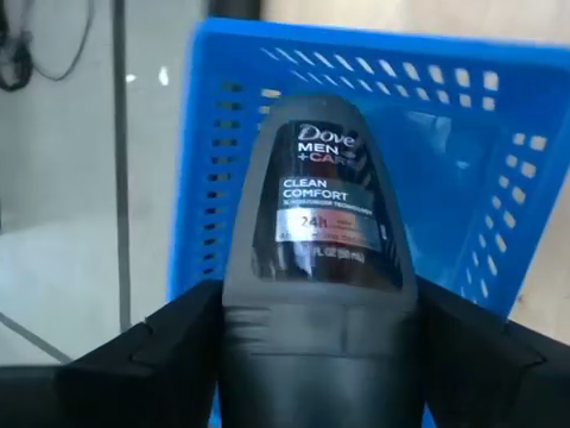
For this image, is the dark deodorant bottle at pixel (320, 220) less than 4 centimetres away from the camera?
=> No.
Determine the distance from the blue bin at pixel (507, 132) to the dark deodorant bottle at pixel (320, 220). Tell me briefly.
=> Straight line: 7.8 centimetres.
Of point (18, 357) and the blue bin at pixel (507, 132), which one is farther from the camera? Tell me briefly.
=> Point (18, 357), I'd say.
From the camera, how far is point (137, 46)? Tell me briefly.
=> Close to 137.1 centimetres.
What's the depth of point (251, 50) in this frame? Tell me briefly.
=> About 12.2 centimetres.
